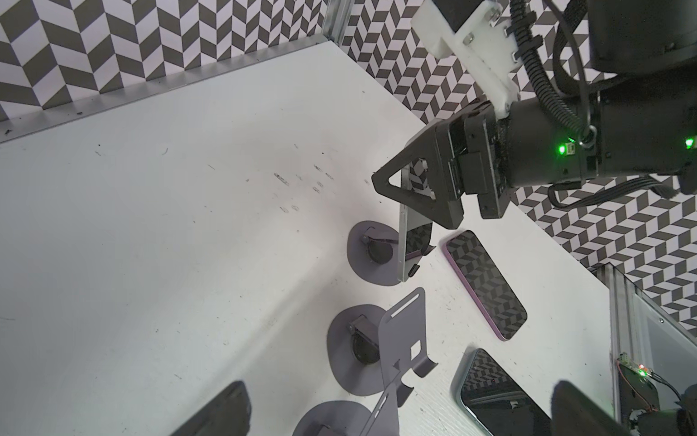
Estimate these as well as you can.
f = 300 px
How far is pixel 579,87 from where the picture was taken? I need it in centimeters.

15.8

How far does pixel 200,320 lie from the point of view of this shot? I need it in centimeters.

28.1

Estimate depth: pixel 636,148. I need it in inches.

5.7

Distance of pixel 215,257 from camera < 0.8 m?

Yes.

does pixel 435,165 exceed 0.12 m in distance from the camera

Yes.

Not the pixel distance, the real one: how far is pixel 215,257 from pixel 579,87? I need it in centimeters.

31.8

